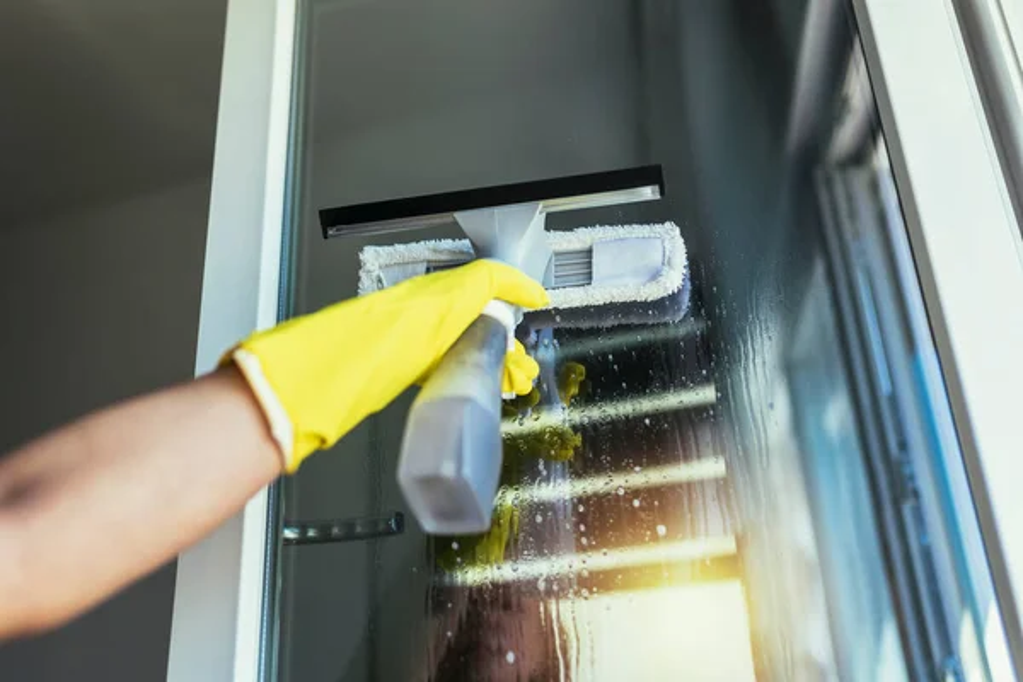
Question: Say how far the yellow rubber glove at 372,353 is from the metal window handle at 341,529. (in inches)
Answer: 14.2 in

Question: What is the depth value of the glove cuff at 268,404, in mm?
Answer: 869 mm

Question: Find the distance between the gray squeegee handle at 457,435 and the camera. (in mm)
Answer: 904 mm

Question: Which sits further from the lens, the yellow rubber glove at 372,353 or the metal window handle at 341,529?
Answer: the metal window handle

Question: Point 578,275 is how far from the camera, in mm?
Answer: 1294 mm

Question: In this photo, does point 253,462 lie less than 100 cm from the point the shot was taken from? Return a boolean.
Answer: true

